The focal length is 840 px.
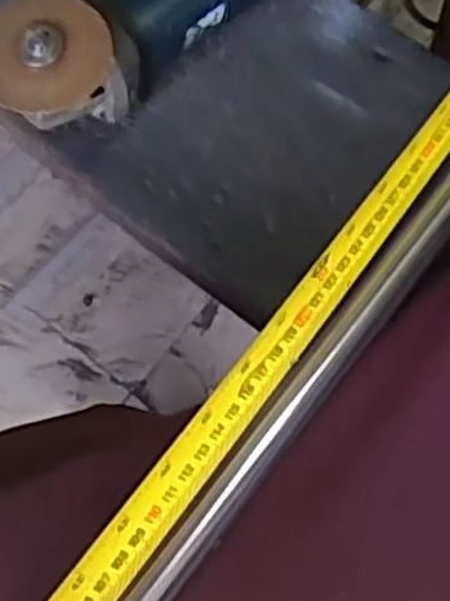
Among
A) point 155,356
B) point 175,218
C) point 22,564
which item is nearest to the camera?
point 22,564

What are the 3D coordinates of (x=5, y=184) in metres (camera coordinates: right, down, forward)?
(-0.269, -0.142, 1.001)

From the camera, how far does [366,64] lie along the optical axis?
0.630 metres

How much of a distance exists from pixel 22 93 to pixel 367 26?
0.899 ft

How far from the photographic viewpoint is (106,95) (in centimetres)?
55.8

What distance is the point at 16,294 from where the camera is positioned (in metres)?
0.970

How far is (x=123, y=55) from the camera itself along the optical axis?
542 mm

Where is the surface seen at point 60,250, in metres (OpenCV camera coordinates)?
(-0.197, -0.060, 0.987)

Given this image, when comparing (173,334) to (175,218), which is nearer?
(175,218)

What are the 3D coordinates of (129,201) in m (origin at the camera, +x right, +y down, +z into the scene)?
(-0.069, -0.071, 0.591)

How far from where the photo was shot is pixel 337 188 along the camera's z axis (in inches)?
23.54

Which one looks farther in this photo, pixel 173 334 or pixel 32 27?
pixel 173 334

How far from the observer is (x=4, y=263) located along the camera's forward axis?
3.215 ft

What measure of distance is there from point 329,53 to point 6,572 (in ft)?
1.518

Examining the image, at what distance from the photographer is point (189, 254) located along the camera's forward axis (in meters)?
0.591

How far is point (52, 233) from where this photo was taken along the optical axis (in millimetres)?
1001

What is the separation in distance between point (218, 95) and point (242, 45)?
0.137 feet

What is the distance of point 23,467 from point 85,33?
28.7 cm

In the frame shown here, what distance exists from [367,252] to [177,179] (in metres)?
0.266

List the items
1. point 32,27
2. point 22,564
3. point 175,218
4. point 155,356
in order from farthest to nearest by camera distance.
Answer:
point 155,356, point 175,218, point 32,27, point 22,564

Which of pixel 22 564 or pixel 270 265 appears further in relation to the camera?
pixel 270 265

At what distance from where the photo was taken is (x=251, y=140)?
0.613 meters

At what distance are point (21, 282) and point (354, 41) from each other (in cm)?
51.3
